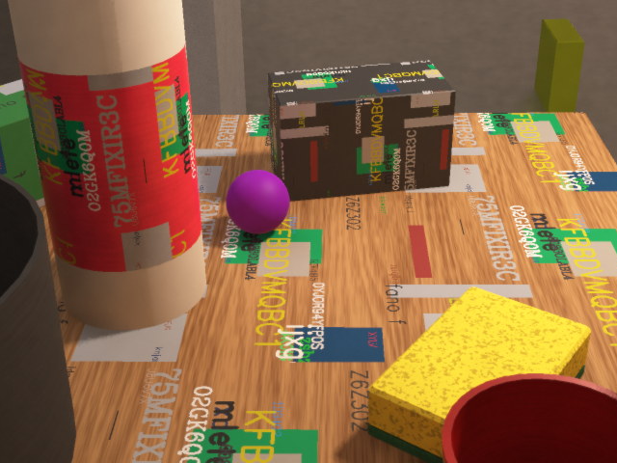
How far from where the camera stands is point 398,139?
0.648 m

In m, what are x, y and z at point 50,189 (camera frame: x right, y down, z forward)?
(-0.140, -0.023, 0.496)

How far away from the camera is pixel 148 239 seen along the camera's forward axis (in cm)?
50.2

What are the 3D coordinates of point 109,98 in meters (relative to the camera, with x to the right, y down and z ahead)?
(-0.100, -0.066, 0.456)

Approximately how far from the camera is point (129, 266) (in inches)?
19.93

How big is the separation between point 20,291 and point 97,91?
13.1 cm

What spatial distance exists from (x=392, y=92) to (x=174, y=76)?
206mm

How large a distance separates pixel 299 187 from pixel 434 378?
0.247 m

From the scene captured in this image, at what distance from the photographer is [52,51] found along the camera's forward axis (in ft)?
1.462

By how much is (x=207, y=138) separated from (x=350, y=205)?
0.541 feet

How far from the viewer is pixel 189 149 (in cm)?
50.7

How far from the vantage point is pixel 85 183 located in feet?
1.575

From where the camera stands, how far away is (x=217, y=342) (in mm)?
515

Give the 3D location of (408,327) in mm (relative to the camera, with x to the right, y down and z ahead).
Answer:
(57, 55, 525)

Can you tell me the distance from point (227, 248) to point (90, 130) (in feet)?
0.537

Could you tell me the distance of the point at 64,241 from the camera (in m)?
0.509

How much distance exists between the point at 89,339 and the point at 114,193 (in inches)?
3.65

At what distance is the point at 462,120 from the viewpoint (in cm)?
77.9
